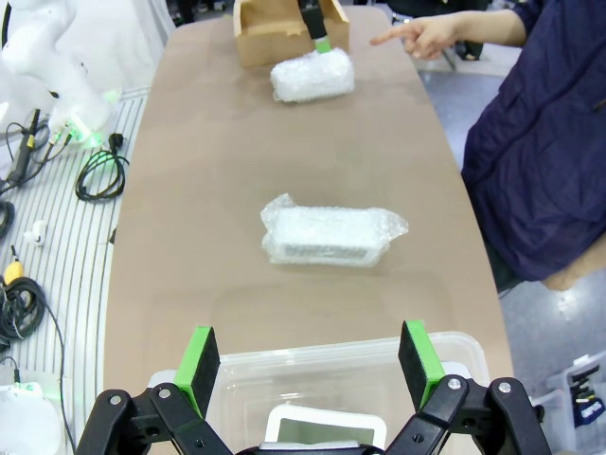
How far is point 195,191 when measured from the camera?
558mm

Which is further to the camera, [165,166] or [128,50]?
[128,50]

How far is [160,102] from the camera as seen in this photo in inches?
26.31

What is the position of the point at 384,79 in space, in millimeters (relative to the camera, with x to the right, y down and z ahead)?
(171, -329, 665)

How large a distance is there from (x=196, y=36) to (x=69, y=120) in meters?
0.408

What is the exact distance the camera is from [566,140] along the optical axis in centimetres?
39.8

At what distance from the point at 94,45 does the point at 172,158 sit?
5.322ft

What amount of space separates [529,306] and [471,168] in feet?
3.523

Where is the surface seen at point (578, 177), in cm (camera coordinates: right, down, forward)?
(40.9, -8.6, 39.4)

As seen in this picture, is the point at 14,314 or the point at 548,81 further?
the point at 14,314

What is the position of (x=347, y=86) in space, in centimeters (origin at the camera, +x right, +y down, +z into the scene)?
(8.2, -28.2, 61.3)

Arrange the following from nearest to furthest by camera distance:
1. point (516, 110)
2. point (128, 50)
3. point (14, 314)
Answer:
1. point (516, 110)
2. point (14, 314)
3. point (128, 50)

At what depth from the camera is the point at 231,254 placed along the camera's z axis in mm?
504

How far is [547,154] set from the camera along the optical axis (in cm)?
43.8

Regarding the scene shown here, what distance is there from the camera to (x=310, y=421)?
1.165 ft

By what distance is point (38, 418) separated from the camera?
449 mm

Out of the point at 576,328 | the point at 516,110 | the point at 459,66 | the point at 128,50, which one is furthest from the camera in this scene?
the point at 459,66

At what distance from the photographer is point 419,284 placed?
471 mm

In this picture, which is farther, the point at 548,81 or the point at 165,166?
the point at 165,166

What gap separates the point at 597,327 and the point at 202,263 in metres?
1.836

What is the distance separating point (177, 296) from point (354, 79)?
539 mm

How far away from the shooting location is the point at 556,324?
127.4 cm

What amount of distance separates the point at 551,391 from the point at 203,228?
59.98 inches
